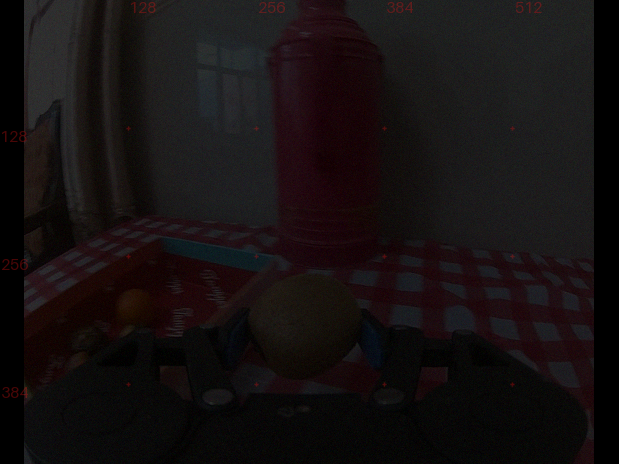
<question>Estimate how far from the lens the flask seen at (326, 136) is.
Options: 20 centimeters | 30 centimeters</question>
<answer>30 centimeters</answer>
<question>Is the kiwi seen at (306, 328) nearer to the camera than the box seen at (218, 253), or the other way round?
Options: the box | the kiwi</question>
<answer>the kiwi</answer>
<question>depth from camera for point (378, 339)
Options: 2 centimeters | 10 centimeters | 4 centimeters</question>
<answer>10 centimeters</answer>
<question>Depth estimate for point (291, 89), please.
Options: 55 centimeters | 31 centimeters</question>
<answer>31 centimeters</answer>
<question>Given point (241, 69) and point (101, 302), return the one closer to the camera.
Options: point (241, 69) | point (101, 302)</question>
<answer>point (101, 302)</answer>
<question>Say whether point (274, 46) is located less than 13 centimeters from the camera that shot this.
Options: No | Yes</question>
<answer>No</answer>
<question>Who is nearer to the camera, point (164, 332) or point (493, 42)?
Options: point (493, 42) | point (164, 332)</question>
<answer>point (164, 332)</answer>
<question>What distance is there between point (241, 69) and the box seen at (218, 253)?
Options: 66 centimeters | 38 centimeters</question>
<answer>38 centimeters</answer>
